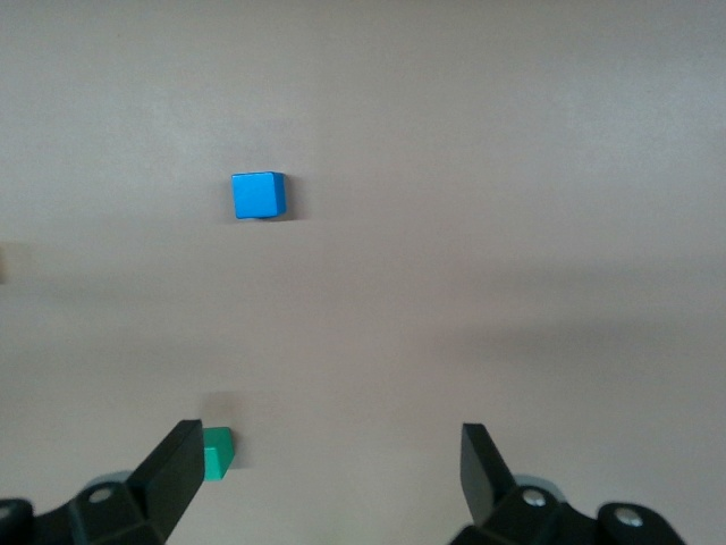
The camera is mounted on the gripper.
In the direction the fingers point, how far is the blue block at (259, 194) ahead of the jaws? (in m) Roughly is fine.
About 0.34 m.
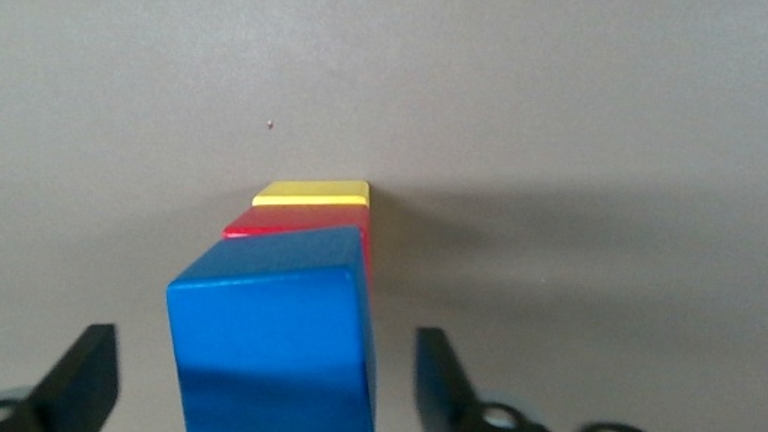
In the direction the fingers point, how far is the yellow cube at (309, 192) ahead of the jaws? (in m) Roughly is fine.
About 0.09 m.
